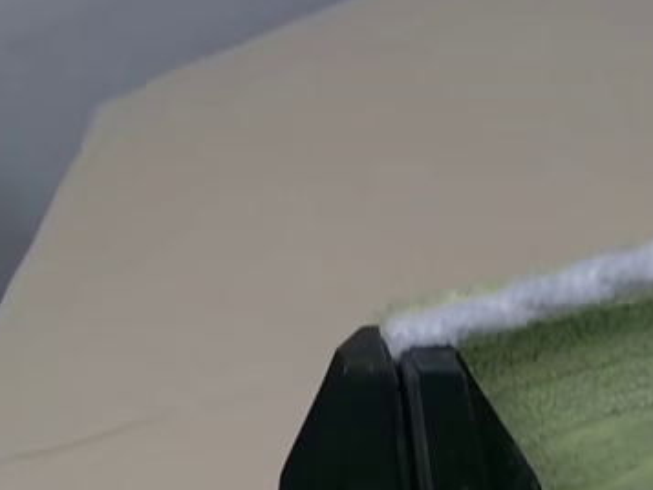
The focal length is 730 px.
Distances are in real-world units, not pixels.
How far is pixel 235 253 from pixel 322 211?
68 mm

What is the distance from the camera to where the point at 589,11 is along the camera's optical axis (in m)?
0.589

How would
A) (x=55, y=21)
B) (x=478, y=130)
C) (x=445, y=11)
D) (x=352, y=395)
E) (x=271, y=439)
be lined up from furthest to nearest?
(x=55, y=21), (x=445, y=11), (x=478, y=130), (x=271, y=439), (x=352, y=395)

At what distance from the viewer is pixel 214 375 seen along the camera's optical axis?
0.408 meters

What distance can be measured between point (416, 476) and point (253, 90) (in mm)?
718

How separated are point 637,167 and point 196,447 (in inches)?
11.21

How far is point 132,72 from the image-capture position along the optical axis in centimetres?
133.4

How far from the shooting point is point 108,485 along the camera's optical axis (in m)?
0.370

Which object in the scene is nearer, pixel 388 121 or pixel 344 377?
pixel 344 377

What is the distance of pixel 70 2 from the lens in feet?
4.173

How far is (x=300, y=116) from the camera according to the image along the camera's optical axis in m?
0.660

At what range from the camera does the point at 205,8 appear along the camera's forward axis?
1.263 meters

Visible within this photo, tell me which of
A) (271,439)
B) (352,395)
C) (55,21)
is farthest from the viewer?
(55,21)

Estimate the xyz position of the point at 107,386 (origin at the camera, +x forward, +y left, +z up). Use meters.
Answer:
(0.443, 0.135, -0.088)

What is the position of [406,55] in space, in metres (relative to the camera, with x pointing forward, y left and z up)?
(0.674, -0.074, 0.173)

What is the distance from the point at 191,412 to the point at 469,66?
1.209 feet

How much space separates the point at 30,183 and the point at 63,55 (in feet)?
0.959

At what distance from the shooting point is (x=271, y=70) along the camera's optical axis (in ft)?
2.635

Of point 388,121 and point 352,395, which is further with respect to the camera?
point 388,121

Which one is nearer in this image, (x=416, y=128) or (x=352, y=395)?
(x=352, y=395)

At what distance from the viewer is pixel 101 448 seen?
1.298 ft

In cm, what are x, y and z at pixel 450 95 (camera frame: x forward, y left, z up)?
(57.1, -9.7, 11.6)

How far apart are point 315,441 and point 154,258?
1.572ft
